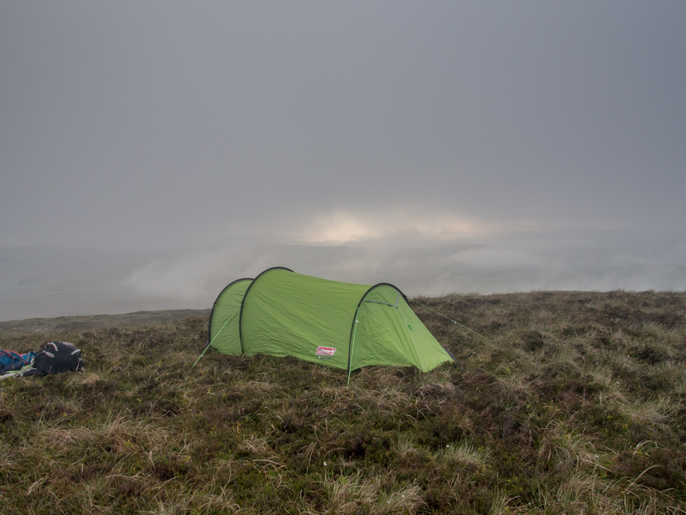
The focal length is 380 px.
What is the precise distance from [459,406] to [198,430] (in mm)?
4034

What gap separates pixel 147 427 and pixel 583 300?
1743 cm

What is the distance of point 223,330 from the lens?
10422 mm

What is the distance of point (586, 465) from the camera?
467 cm

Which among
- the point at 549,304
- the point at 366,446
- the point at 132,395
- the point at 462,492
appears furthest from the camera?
the point at 549,304

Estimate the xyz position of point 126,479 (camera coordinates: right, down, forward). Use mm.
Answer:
(-2474, 2537, 4320)

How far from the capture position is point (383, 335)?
8742mm

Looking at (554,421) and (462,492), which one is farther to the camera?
(554,421)

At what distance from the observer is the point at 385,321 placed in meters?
8.98

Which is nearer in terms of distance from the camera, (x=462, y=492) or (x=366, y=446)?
(x=462, y=492)

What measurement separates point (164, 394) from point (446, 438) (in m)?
5.13

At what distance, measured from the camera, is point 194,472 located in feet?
14.8

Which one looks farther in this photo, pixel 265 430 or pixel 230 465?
pixel 265 430

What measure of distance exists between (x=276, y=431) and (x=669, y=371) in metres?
8.04

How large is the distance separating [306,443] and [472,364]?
4.85 metres

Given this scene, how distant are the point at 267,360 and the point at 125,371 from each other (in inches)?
124

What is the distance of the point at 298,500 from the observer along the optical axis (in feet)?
13.3

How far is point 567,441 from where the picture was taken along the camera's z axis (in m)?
5.08

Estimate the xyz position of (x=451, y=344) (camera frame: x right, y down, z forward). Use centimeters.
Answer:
(310, 247, 1077)

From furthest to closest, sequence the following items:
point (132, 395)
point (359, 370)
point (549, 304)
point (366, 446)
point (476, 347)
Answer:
1. point (549, 304)
2. point (476, 347)
3. point (359, 370)
4. point (132, 395)
5. point (366, 446)

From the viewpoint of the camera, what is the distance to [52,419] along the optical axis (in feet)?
19.6

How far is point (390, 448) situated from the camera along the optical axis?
16.3 ft

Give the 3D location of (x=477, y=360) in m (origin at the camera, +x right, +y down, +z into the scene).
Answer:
(3.16, 2.43, 8.90)
